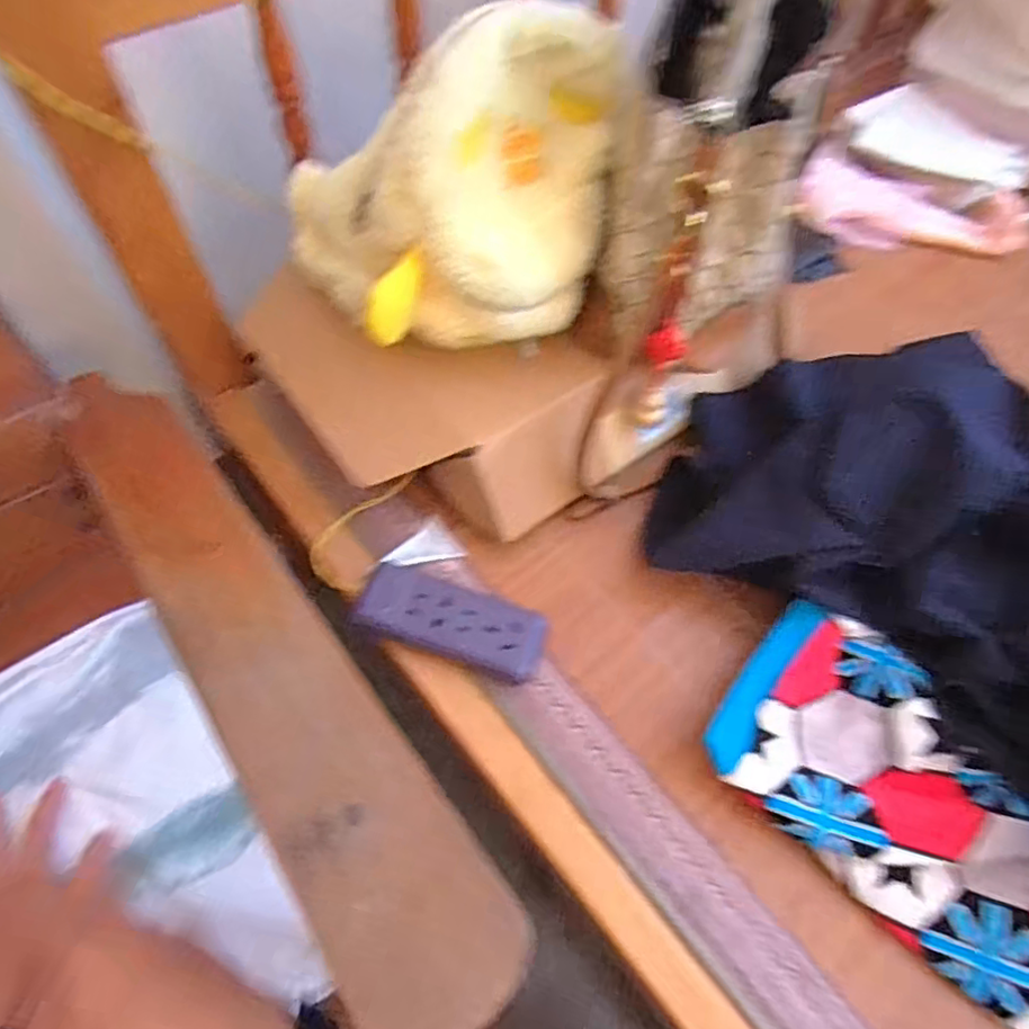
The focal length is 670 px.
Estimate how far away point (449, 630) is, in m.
0.473
